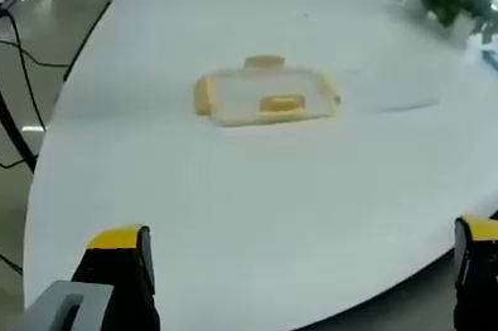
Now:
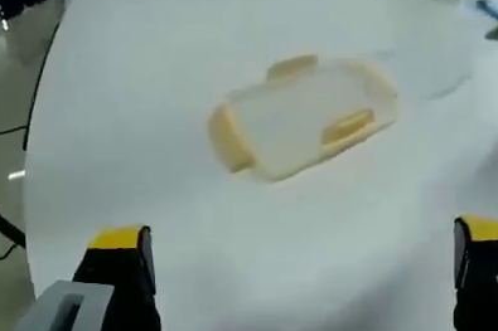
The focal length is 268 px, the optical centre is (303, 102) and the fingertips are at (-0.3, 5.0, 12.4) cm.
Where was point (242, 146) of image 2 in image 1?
[208, 101]
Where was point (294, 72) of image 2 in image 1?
[266, 66]
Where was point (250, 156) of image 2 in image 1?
[211, 108]
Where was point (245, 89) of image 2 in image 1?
[228, 70]
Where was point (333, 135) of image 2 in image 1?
[268, 106]
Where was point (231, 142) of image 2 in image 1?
[203, 98]
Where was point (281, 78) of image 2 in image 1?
[255, 68]
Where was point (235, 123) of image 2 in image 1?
[209, 87]
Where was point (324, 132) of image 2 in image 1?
[261, 103]
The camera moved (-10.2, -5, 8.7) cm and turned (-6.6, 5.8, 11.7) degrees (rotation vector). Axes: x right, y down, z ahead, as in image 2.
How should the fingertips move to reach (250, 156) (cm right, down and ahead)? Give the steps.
In image 1: (211, 108)
Lens distortion: small
With the camera's turn undone = (211, 108) rotated by (6.6, -5.8, -11.7) degrees = (180, 99)
Disparity in x = 180 - 250 = -70 px
Pixels from centre = 180 - 303 = -123 px
Depth = (focal length × move right - pixels from centre × move ahead) / disparity = (268 × (-10.2) - (-123) × 8.7) / (-70) = (-2733.6 - (-1070.1)) / (-70) = -1663.5 / (-70) = 23.8 cm
Right of the camera ≈ -4.9 cm
Down from the camera ≈ 4.9 cm
From the fingertips = (right, down, depth) - fingertips = (-4.9, 4.9, 23.8) - (-0.3, 5.0, 12.4) = (-4.6, -0.1, 11.4) cm
If I closed now, would that point be between the fingertips? no
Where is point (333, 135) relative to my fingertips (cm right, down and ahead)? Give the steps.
In image 1: (268, 106)
Lens distortion: small
With the camera's turn undone = (268, 106) rotated by (6.6, -5.8, -11.7) degrees = (238, 85)
Disparity in x = 238 - 333 = -95 px
Pixels from centre = 238 - 303 = -65 px
Depth = (focal length × move right - pixels from centre × move ahead) / disparity = (268 × (-10.2) - (-65) × 8.7) / (-95) = (-2733.6 - (-565.5)) / (-95) = -2168.1 / (-95) = 22.8 cm
Right of the camera = (x - centre x) × depth / focal length = (333 - 303) × 22.8 / 268 = 2.6 cm
Down from the camera = (y - centre y) × depth / focal length = (135 - 102) × 22.8 / 268 = 2.8 cm
From the fingertips = (right, down, depth) - fingertips = (2.6, 2.8, 22.8) - (-0.3, 5.0, 12.4) = (2.9, -2.2, 10.4) cm
If I closed now, would that point be between the fingertips? no
